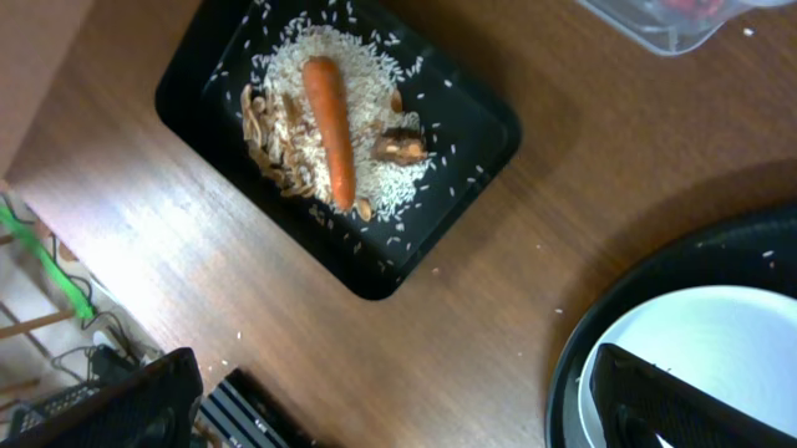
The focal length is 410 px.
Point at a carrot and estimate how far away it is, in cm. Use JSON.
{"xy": [325, 88], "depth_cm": 32.0}
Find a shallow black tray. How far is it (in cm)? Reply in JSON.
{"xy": [208, 74], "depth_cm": 37.1}
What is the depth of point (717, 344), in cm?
30.3
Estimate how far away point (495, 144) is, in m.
0.323
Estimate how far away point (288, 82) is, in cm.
34.8
